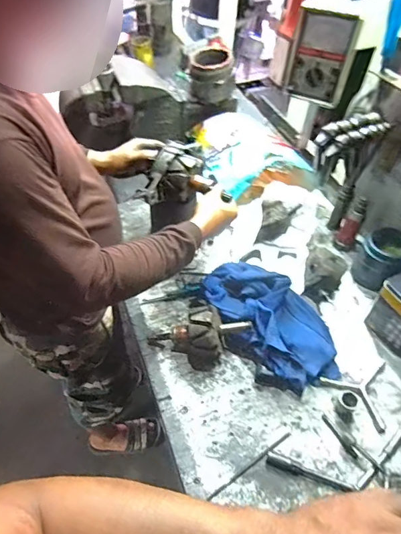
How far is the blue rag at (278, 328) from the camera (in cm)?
73.8
